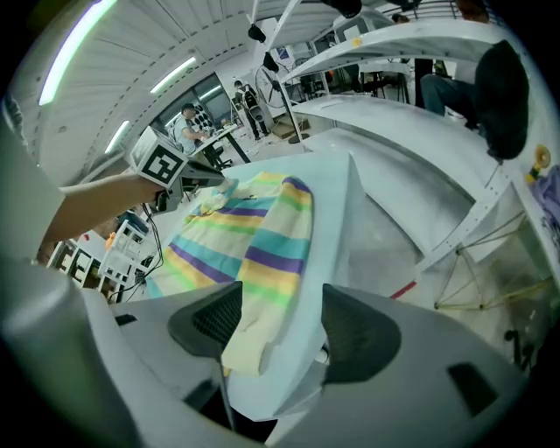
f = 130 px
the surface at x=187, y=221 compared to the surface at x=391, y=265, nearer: the surface at x=187, y=221
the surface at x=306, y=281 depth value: 7.2 inches
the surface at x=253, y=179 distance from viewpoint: 16.0 inches
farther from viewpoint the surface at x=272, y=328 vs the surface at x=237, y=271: the surface at x=237, y=271
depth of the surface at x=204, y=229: 14.2 inches
